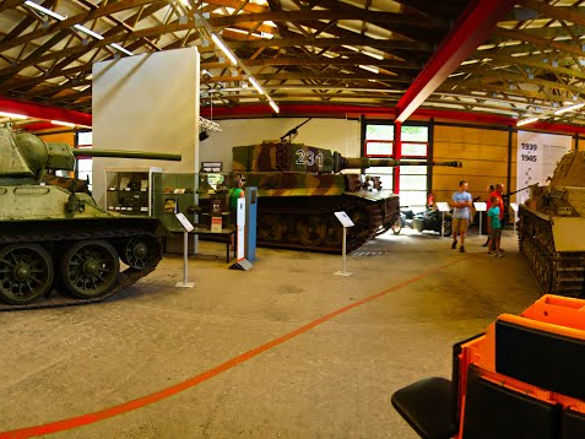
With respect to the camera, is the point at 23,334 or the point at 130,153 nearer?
the point at 23,334

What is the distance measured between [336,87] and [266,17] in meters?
7.50

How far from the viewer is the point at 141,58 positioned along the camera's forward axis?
37.2 feet

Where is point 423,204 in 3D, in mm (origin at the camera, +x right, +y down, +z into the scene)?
(4777, -577, 23292)

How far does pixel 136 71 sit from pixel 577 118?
20006 millimetres

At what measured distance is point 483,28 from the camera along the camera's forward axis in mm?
9153

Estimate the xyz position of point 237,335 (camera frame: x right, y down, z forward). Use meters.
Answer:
(-0.53, 1.09, 5.47)

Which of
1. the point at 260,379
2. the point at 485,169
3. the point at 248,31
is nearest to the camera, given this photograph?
the point at 260,379

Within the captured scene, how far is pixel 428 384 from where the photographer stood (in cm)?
207

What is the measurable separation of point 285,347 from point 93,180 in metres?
7.82

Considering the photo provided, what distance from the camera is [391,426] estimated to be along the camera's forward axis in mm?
3640

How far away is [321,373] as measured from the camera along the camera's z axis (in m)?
4.51

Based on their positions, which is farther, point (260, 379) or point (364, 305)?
point (364, 305)

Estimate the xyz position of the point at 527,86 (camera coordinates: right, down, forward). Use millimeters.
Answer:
(7330, -4259, 20394)

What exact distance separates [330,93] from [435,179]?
5.91 m

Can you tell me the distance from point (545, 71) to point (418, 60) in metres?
4.24

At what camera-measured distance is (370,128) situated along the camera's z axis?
866 inches

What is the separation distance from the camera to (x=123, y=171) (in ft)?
34.5

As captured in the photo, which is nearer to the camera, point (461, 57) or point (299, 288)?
point (299, 288)

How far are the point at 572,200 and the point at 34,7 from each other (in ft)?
28.6

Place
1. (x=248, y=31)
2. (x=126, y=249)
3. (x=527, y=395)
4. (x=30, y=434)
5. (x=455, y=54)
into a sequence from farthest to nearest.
(x=248, y=31) > (x=455, y=54) > (x=126, y=249) > (x=30, y=434) > (x=527, y=395)

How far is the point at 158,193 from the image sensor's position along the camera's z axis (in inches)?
423

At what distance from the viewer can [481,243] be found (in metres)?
15.5
